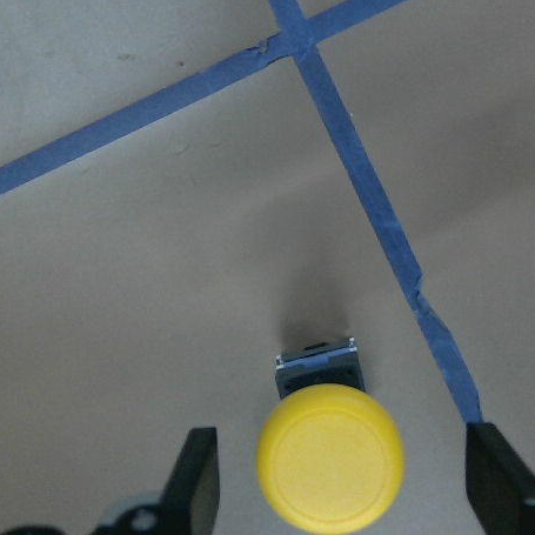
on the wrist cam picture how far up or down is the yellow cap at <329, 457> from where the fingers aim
Down: 0.002 m
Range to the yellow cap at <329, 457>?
Approximately 0.159 m
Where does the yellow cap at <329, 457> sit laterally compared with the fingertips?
Left: 0.003 m
